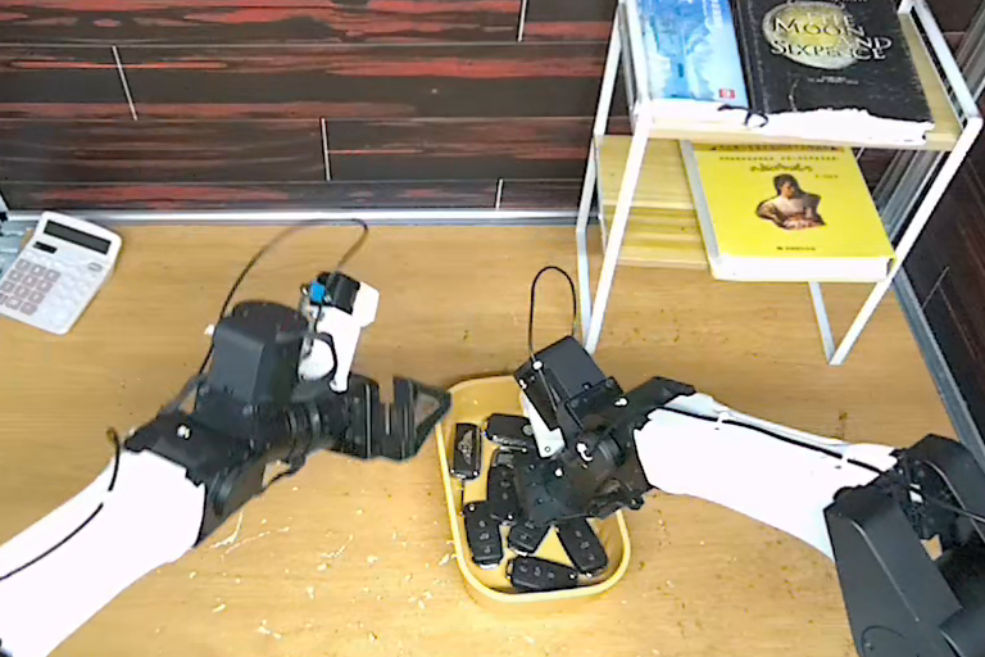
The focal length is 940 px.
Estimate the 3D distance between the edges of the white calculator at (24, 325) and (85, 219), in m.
0.150
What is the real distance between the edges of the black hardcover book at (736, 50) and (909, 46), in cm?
16.0
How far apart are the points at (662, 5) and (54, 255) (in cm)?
76.2
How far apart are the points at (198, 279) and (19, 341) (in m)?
0.223
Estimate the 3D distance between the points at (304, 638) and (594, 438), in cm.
36.7
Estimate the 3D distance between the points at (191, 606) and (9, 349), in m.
0.409
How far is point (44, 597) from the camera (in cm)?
48.6
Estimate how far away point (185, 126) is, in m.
1.143
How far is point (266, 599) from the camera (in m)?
0.917
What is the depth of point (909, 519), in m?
0.544
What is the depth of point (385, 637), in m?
0.889
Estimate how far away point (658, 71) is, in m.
0.875
